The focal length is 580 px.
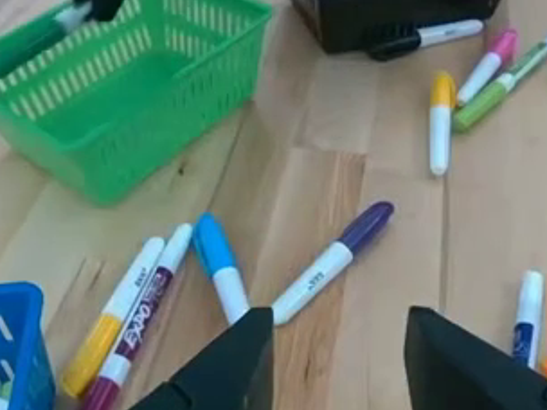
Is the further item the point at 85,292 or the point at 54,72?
the point at 54,72

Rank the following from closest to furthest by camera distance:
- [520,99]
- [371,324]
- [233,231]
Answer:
[371,324], [233,231], [520,99]

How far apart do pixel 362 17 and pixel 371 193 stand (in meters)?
0.136

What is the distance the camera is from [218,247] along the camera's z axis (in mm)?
282

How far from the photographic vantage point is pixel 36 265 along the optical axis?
0.295m

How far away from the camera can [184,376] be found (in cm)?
7.5

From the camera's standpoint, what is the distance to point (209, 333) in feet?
0.858

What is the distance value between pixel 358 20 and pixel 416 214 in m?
0.152

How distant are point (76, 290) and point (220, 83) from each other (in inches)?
5.49

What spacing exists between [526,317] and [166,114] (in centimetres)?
20.3

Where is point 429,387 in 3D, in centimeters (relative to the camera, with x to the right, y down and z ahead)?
(2.5, 2.9, 9.0)

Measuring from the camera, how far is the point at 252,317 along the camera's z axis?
0.100 m

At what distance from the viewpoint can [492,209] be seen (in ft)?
0.990

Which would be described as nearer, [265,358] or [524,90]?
[265,358]

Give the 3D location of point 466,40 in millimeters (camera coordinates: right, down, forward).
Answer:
(136, -115, 411)

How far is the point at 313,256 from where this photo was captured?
0.288 meters

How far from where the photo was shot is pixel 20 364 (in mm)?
192

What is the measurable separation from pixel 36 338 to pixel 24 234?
0.118m

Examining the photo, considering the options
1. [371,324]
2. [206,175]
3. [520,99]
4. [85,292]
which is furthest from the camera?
[520,99]

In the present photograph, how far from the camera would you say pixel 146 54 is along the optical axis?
40.8 cm

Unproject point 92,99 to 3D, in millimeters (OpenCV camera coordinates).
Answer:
(-116, -67, 383)

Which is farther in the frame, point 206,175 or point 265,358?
point 206,175

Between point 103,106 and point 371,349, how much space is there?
0.234 metres
